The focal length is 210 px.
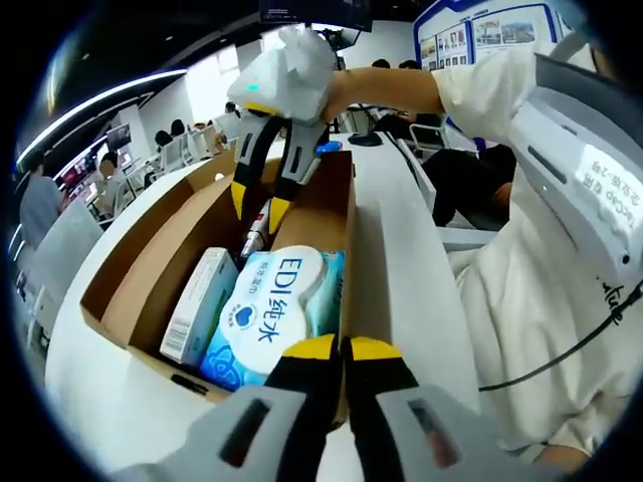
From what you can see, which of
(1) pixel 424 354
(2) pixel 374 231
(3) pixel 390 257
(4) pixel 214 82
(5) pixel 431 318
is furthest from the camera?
(4) pixel 214 82

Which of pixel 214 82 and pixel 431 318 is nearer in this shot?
pixel 431 318

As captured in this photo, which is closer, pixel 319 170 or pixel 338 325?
pixel 338 325

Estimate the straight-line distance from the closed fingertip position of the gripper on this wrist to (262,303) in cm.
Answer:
5.4

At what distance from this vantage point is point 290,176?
19.7 centimetres

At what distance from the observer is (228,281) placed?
0.617 feet

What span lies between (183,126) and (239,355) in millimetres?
3974

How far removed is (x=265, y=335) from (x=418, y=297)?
0.500 ft

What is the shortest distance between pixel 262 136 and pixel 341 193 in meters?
0.14

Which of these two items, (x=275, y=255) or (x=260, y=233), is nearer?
(x=275, y=255)

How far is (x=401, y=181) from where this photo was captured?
38.3 cm

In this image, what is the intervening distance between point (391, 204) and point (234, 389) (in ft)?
1.04

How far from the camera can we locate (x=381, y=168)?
43.5cm

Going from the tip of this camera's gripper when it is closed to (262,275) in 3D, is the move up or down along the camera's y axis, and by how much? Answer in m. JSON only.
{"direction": "up", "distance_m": 0.025}

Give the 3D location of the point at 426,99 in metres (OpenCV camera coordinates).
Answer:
(0.126, -0.202, 0.225)

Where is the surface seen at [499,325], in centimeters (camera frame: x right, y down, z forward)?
(17.5, 8.7, 16.3)

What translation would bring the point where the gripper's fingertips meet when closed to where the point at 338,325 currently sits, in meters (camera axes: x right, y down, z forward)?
(0.004, 0.010, 0.023)

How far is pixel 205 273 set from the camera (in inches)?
6.50

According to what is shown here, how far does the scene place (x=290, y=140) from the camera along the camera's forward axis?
0.18 metres

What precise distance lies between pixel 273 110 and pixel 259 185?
19.1 centimetres

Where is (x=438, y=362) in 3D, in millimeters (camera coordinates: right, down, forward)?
(90, 104, 150)

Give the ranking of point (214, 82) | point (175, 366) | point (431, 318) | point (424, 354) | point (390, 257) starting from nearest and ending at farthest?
point (175, 366) < point (424, 354) < point (431, 318) < point (390, 257) < point (214, 82)

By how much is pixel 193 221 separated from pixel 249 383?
174 mm

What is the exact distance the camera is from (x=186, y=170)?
74.1 centimetres

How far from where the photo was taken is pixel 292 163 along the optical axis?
19.2cm

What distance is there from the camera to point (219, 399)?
3.08 inches

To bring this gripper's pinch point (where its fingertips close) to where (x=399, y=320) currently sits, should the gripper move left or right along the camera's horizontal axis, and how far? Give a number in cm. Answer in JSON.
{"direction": "right", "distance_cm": 6.3}
